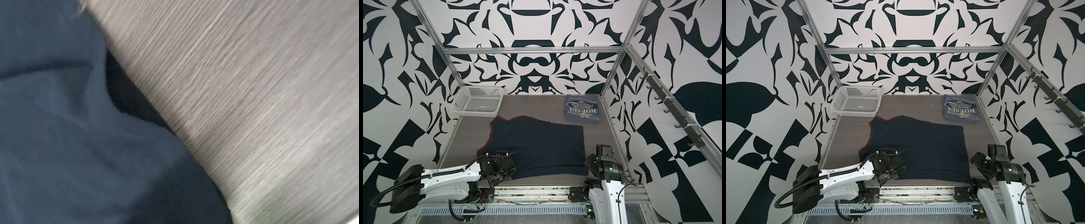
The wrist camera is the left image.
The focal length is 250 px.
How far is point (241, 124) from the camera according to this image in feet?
0.593

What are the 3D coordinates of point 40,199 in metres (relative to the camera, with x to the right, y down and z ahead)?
(-0.133, 0.078, 0.233)

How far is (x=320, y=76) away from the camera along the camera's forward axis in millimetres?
165

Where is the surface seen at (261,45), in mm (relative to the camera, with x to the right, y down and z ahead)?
(54, -41, 173)

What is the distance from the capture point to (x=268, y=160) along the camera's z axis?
178 mm

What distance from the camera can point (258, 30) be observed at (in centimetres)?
17.3

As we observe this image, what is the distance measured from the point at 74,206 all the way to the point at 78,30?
0.143 m

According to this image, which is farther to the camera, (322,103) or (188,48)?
(188,48)

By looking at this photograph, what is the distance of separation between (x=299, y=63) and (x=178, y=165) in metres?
0.109

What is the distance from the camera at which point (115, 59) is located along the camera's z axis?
0.203 metres

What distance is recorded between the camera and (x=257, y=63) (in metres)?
0.175

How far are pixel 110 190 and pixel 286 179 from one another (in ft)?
0.466

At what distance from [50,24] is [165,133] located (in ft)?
0.419

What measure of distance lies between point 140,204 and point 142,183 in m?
0.018

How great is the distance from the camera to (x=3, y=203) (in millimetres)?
245

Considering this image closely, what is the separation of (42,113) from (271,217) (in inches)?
8.14

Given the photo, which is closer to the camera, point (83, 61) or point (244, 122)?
point (244, 122)

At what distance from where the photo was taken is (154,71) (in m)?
0.195

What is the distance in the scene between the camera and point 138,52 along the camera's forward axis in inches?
7.77

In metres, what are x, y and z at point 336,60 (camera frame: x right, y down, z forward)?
(0.098, -0.029, 0.162)
